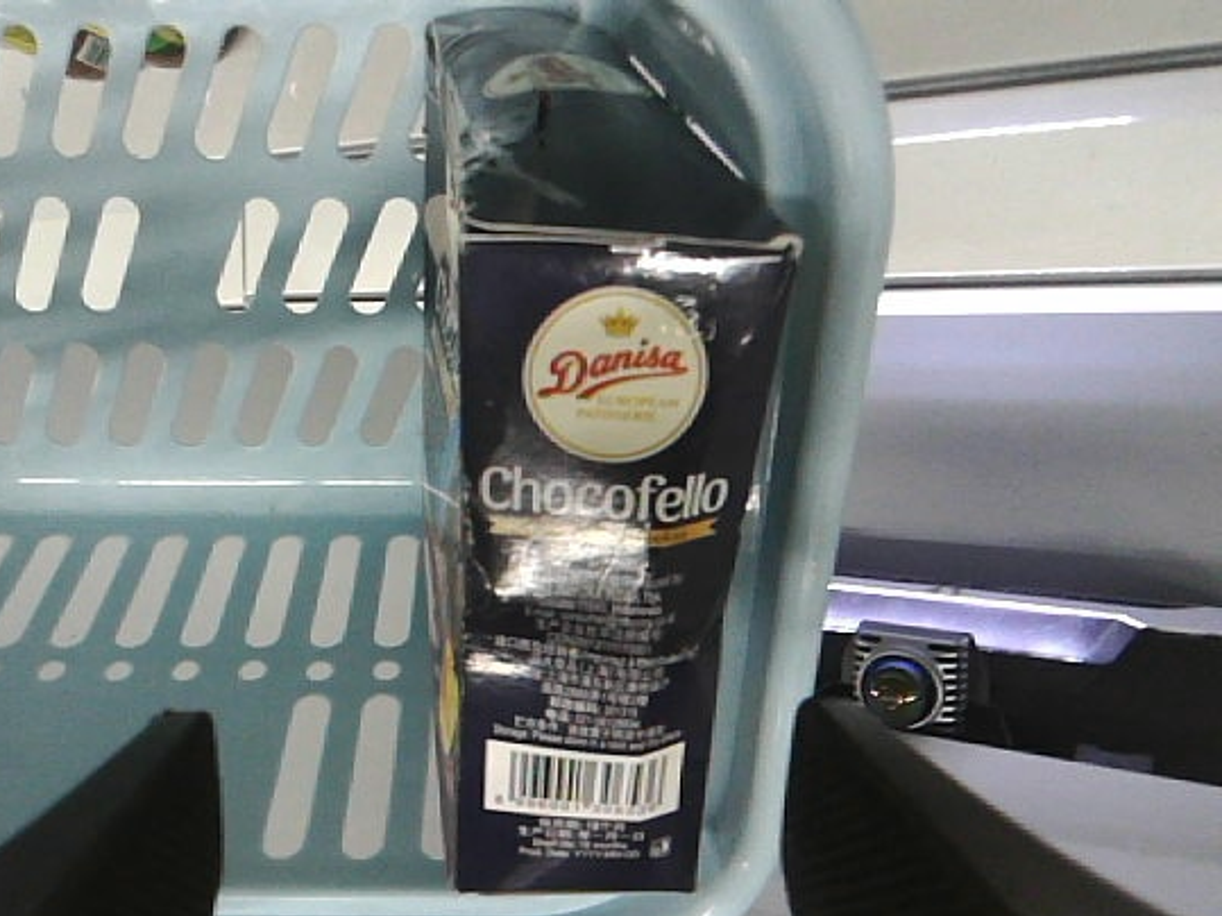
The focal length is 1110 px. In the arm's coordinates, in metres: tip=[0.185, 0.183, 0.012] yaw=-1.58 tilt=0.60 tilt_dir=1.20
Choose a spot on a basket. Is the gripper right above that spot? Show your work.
Basket: at (44, 452)
Spot straight below the gripper: (689, 657)
Offset right in the image ≈ -0.223 m
Offset up in the image ≈ 0.008 m
Image right, in the arm's axes = (cos(yaw), sin(yaw)) = (cos(-1.58), sin(-1.58)) = (-0.009, -1.000)
Image up, in the arm's axes = (-sin(yaw), cos(yaw)) = (1.000, -0.009)
Move = offset right · image right + offset up · image up = -0.223 · (-0.009, -1.000) + 0.008 · (1.000, -0.009) = (0.010, 0.223) m
Goal = tip + move = (0.185, 0.183) + (0.010, 0.223) = (0.195, 0.406) m
Length of the move = √(0.010² + 0.223²) = 0.223 m
Lined up (within 0.02 m)? 0.223 ≥ 0.02, so no
